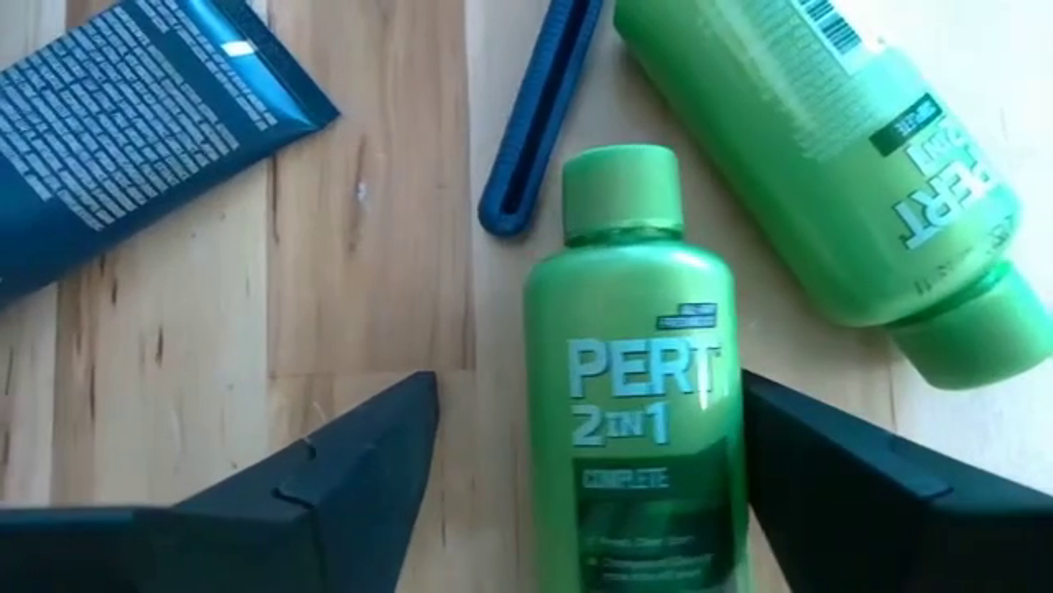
> How broad is the ribbed cap at x=622, y=178 (millimeters)?
Around 14 mm.
> Report the longest visible dimension of the ribbed cap at x=622, y=178. (in millimeters)
Around 20 mm.
> What's the camera's distance to the green bottle at x=642, y=516 (millimeters)?
Around 81 mm.
> What is the depth value of the ribbed cap at x=622, y=178 (millimeters)?
Around 88 mm.
